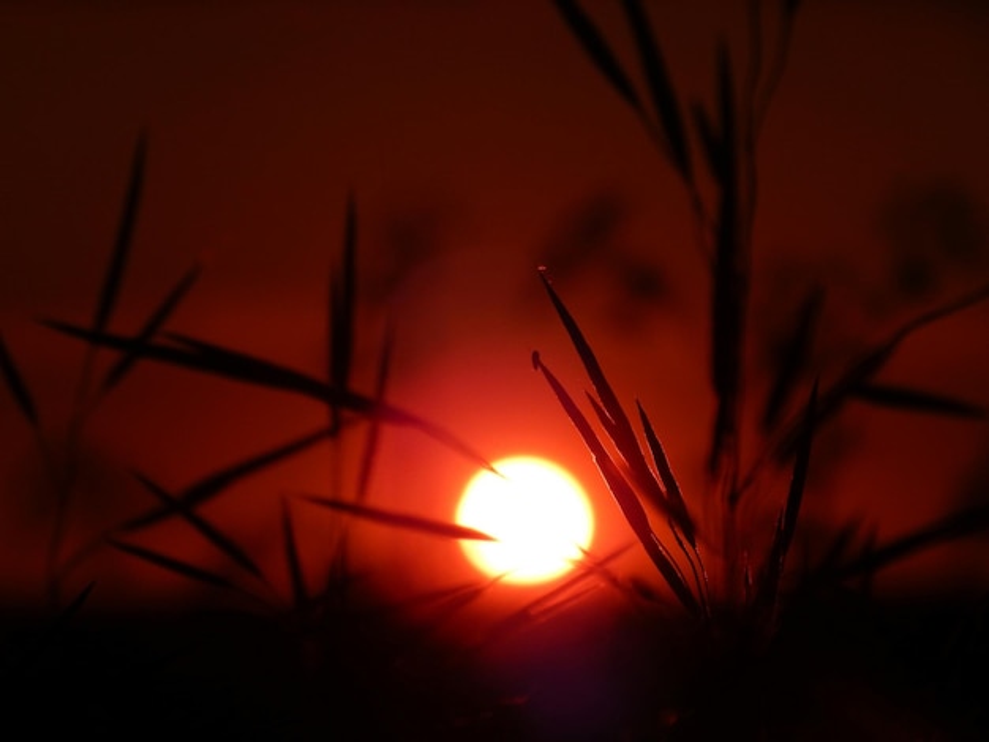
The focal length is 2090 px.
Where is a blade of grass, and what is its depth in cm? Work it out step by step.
Location: (269, 379)
Edge pixels: (41, 322), (493, 468)
Size in the image = √((493 - 41)² + (468 - 322)²) = 475 px
Real size ≈ 11.0 cm
Distance = focal length · real size / size in the image = 2090 · 11.0 / 475 = 48.4 cm
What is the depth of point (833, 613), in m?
0.489
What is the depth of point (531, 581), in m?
0.516
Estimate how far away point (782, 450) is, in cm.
52.8
